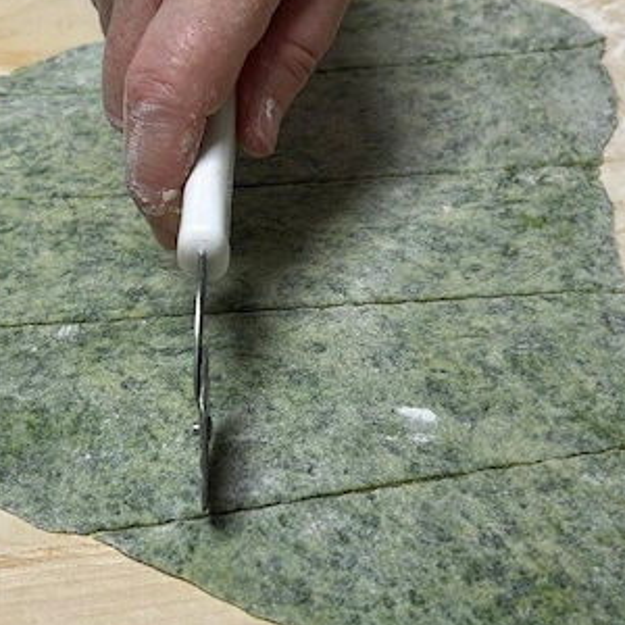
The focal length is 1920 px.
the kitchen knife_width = 17mm
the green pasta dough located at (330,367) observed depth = 668mm
